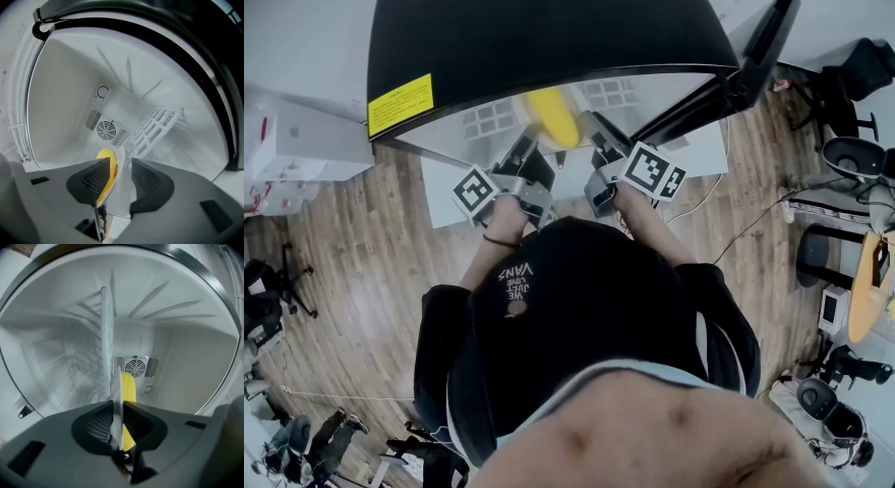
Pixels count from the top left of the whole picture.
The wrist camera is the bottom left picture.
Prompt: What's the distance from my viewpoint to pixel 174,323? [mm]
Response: ~150 millimeters

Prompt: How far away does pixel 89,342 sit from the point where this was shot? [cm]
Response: ~22.8 centimeters

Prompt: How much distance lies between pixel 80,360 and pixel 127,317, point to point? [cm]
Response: ~22.4 centimeters

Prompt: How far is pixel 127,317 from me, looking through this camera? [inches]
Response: ~7.0 inches

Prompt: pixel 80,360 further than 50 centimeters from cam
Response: no

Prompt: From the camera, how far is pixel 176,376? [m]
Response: ~0.218 meters

